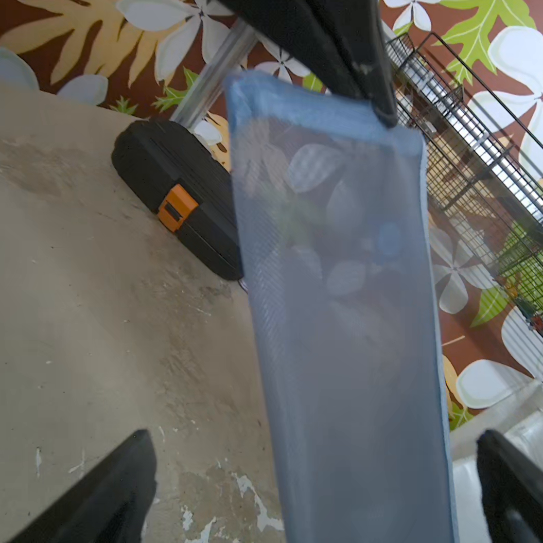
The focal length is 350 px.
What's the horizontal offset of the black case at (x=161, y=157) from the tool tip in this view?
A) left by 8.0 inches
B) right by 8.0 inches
A) left by 8.0 inches
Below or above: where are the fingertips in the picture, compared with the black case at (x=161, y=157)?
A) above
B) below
B) below
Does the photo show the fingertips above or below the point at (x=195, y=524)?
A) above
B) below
A) above
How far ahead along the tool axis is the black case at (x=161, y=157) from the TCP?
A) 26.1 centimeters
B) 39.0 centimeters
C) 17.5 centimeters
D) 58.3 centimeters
B) 39.0 centimeters
